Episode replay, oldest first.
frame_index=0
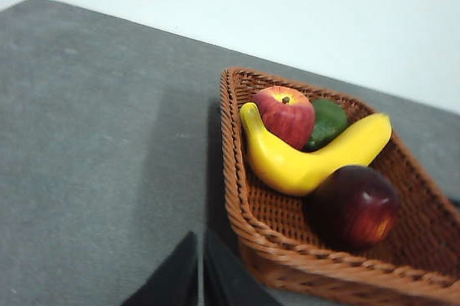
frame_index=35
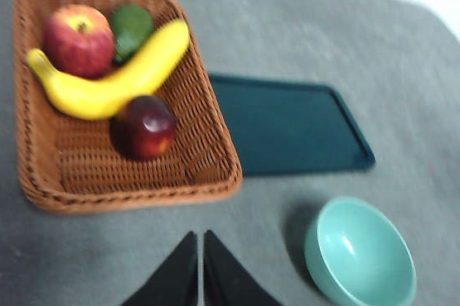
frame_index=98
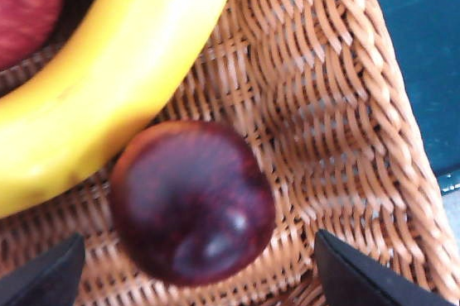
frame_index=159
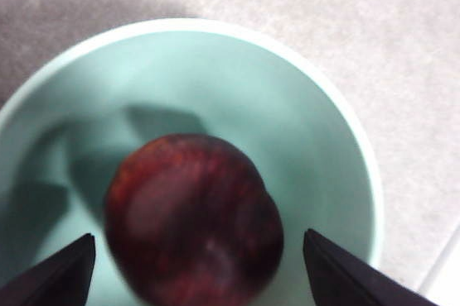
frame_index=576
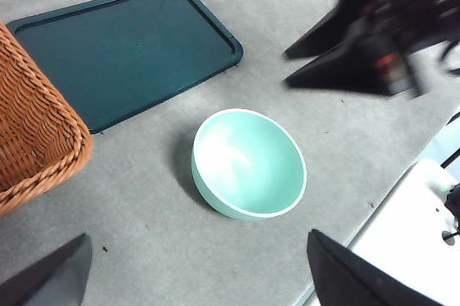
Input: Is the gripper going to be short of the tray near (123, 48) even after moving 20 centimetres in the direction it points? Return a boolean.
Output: True
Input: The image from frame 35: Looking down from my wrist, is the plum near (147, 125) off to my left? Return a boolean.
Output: True
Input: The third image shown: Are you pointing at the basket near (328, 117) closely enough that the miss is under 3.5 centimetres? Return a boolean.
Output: False
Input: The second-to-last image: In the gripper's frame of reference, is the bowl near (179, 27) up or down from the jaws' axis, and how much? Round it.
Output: Offset is 7 centimetres up.
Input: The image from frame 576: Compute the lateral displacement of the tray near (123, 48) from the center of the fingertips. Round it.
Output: About 10 centimetres to the left, I think.
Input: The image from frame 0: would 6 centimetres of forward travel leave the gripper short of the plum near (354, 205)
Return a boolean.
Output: True
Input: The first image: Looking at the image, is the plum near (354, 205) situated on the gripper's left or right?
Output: I'm going with right.
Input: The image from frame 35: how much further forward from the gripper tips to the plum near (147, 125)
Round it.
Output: About 23 centimetres.
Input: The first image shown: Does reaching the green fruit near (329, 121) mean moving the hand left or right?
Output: Right, as far as I can tell.
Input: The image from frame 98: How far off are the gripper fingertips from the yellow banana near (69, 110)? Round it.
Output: Around 6 centimetres, I'd say.
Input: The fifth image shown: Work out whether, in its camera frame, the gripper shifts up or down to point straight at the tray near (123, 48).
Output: Needs to go up.
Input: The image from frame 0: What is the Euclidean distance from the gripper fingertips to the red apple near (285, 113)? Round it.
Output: My estimate: 24 centimetres.
